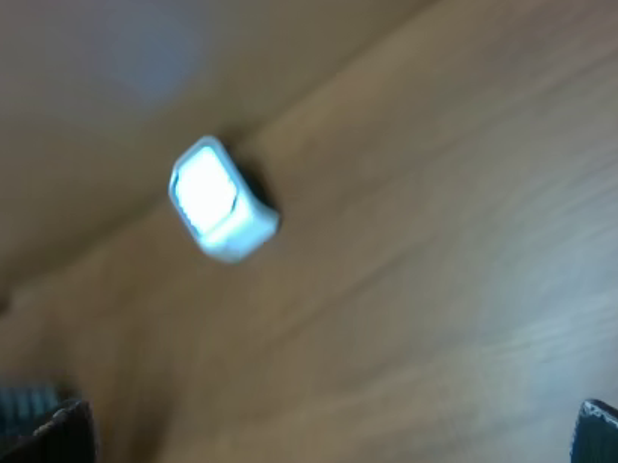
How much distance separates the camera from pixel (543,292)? 44 cm
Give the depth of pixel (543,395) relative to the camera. 43 cm
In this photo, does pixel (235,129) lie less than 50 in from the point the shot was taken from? yes
